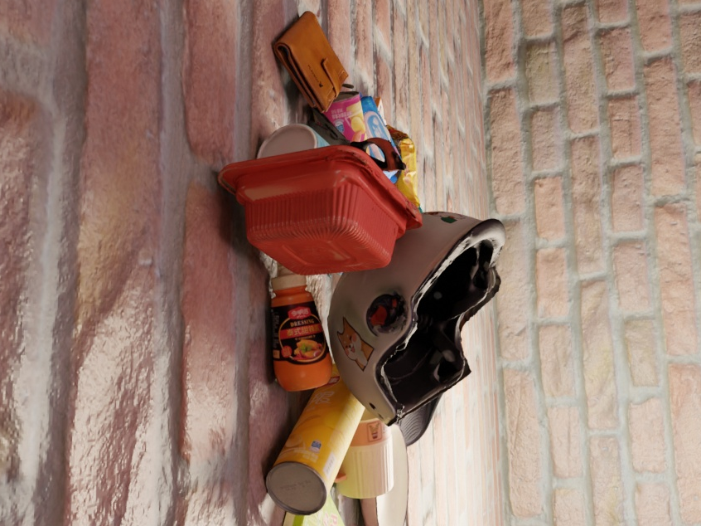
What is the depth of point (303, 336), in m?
0.827
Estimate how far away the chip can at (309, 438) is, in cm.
90.1
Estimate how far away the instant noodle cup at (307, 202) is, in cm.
77.4
